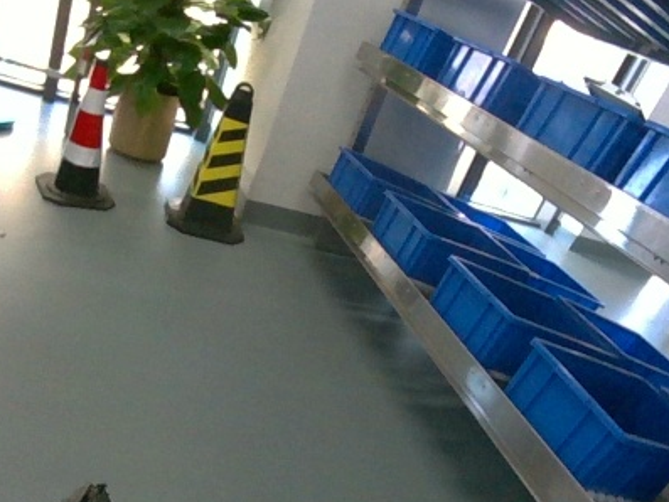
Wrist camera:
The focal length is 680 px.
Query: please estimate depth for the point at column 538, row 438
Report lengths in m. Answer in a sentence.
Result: I'd say 1.59 metres.
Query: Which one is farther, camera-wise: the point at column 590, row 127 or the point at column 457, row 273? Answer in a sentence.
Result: The point at column 457, row 273 is deeper.
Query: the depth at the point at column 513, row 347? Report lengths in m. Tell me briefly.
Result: 1.84 metres, roughly.
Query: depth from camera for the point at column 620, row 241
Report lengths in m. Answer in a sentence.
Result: I'd say 1.51 metres.
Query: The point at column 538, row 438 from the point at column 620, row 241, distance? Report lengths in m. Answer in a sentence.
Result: The distance is about 0.49 metres.
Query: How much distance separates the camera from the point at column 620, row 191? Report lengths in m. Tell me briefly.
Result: About 1.56 metres.
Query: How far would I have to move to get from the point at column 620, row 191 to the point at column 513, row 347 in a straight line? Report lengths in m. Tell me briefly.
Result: Straight line: 0.51 metres.
